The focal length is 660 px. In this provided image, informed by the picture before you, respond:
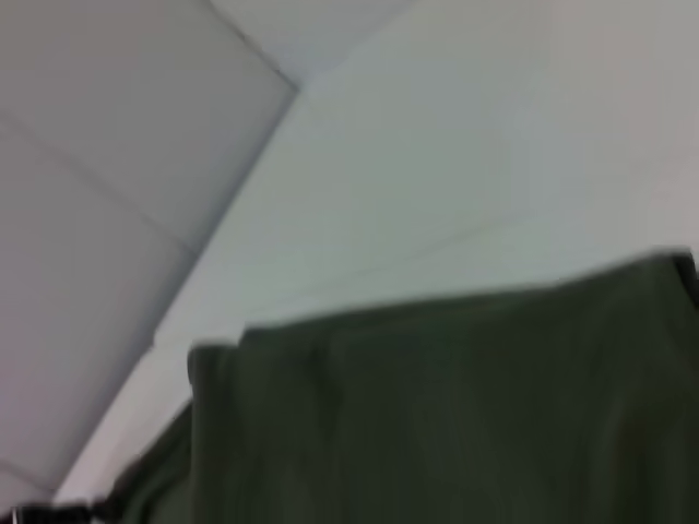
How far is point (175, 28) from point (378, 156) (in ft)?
1.957

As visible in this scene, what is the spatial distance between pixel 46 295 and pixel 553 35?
71.4 cm

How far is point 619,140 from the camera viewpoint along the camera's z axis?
15.80 inches

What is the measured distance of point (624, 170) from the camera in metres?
0.380

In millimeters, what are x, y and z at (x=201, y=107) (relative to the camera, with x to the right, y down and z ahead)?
(-257, -261, 1108)

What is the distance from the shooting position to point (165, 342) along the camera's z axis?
0.832m

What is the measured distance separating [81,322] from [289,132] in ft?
1.339

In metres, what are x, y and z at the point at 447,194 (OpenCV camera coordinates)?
(0.072, -0.055, 0.520)

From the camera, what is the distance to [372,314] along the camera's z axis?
0.479 meters

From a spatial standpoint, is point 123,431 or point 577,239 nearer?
point 577,239

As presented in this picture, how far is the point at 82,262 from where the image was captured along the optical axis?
938 mm

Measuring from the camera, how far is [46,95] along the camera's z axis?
94.9 cm

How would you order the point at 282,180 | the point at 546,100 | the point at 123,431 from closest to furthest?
the point at 546,100 < the point at 123,431 < the point at 282,180

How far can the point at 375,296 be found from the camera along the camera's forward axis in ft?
1.659

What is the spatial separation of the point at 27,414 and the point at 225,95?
59.4 centimetres

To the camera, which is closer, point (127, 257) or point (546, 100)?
point (546, 100)

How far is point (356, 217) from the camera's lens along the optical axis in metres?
0.625

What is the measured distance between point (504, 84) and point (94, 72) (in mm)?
688

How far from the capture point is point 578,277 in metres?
0.353

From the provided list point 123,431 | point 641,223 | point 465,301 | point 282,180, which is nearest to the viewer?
point 641,223

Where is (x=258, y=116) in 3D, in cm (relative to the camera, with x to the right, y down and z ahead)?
(-17.3, -26.3, 117.9)

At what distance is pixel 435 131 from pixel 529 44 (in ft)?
0.356

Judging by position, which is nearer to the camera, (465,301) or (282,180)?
(465,301)
